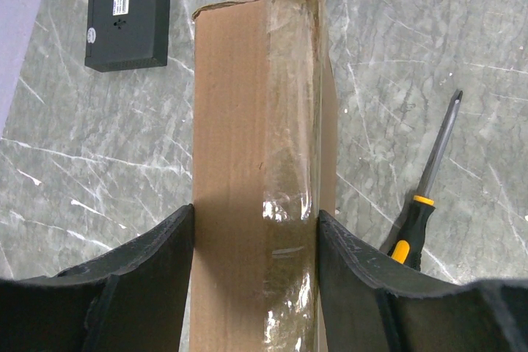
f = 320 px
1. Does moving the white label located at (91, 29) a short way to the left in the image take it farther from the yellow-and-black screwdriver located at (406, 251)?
yes
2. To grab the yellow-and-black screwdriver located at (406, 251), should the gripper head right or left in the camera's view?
right
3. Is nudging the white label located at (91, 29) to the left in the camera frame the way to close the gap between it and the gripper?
no
